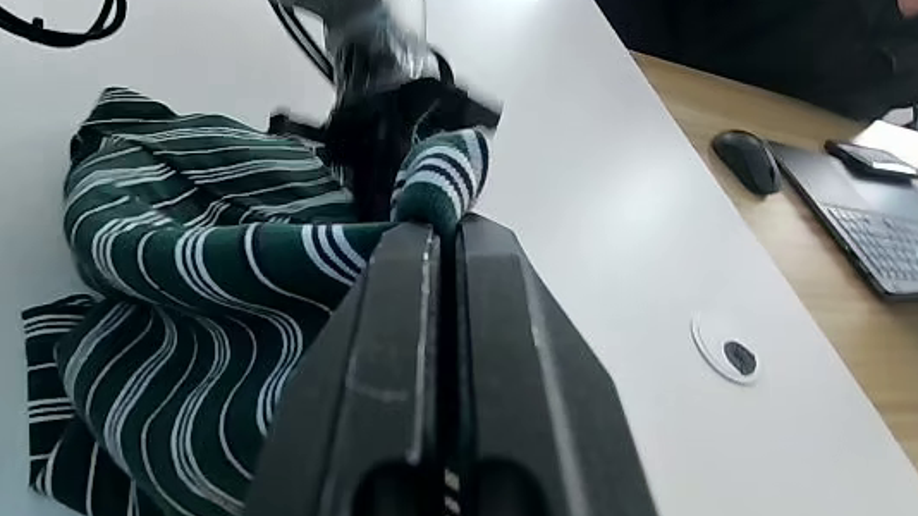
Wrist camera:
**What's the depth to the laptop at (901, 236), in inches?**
I'd estimate 26.8 inches.

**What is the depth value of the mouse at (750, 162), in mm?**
667 millimeters from the camera.

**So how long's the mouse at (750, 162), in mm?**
97 millimeters.

